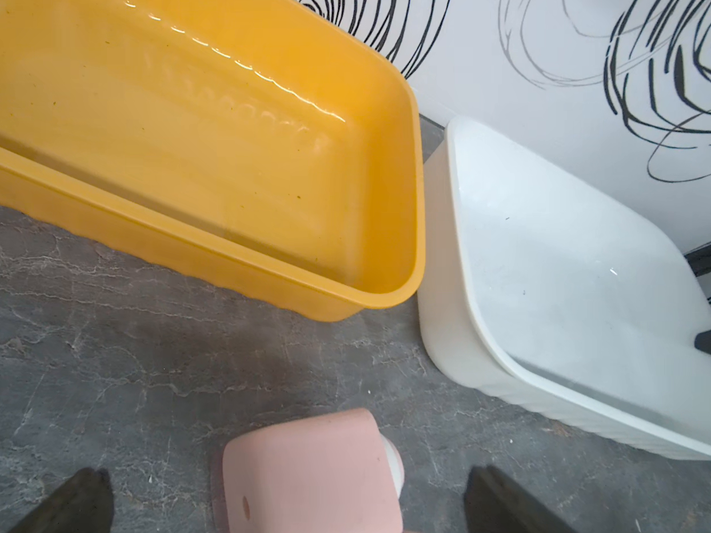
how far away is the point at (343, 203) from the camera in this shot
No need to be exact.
Close to 14 inches.

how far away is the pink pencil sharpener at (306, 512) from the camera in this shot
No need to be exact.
Close to 6 inches.

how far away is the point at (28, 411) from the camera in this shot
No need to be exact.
Close to 6 inches.

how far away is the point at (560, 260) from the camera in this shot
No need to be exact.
Close to 20 inches.

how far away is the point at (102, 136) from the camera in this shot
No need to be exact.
Close to 10 inches.

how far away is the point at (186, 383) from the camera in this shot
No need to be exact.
Close to 8 inches.

